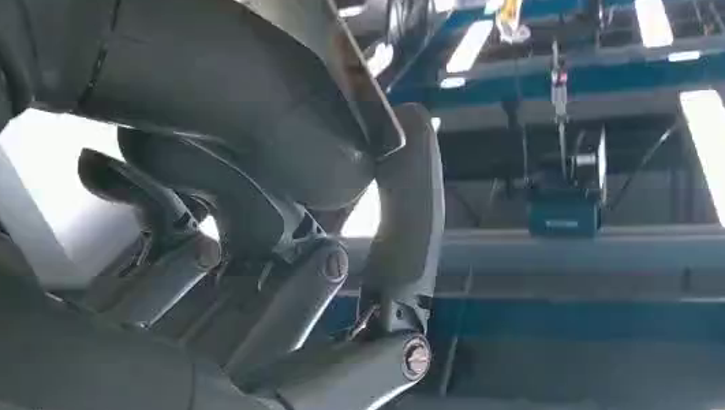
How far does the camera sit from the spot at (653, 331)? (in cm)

That's 202.0 centimeters.

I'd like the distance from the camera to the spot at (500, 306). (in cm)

227.1 centimeters.

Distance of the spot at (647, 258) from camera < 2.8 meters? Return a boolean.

true

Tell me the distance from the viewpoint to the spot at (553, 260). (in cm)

Its depth is about 229.4 centimeters.

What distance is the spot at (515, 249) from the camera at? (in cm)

It's about 234.2 centimeters away.

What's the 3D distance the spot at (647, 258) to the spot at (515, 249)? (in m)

roughly 0.490 meters

